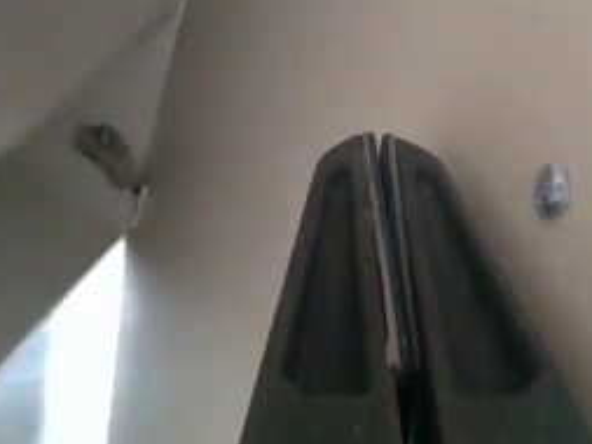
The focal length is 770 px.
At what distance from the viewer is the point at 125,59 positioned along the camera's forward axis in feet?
1.74

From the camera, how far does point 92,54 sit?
448 millimetres

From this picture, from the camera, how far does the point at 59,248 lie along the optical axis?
65.3cm

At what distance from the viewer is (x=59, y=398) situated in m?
0.70

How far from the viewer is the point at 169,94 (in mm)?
524

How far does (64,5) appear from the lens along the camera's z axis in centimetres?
45.8

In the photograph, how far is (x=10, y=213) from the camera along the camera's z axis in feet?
2.13

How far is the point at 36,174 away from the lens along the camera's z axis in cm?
66.3

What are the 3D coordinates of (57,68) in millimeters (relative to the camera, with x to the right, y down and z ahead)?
(-135, -87, 433)

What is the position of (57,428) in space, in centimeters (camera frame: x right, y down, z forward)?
(-21.3, 18.5, 69.2)

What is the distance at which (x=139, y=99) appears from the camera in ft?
1.84
